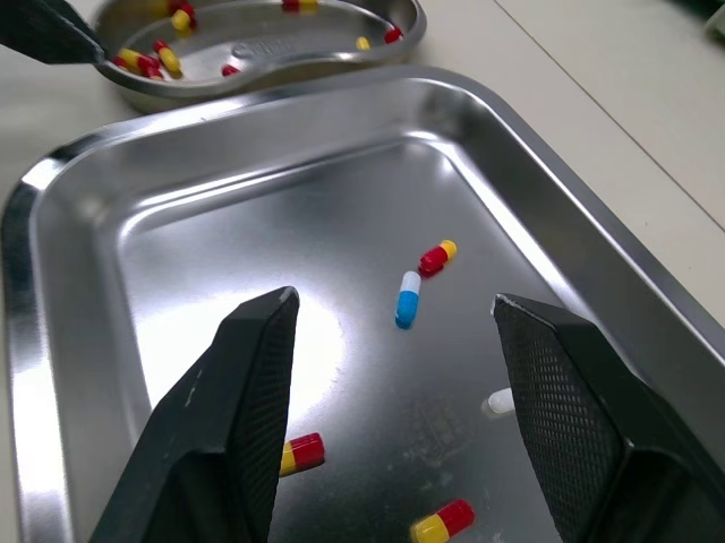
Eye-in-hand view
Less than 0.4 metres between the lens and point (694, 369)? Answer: Yes
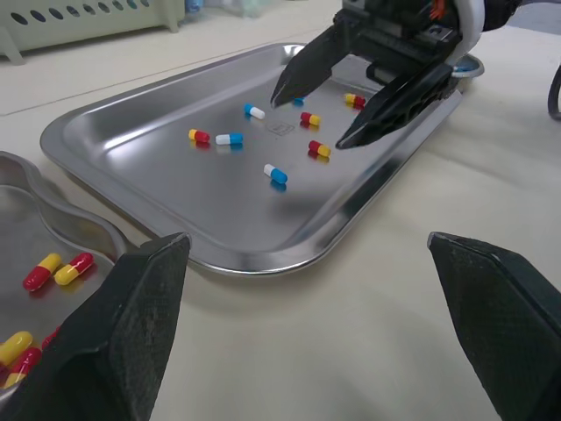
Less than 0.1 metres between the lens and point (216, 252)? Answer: No
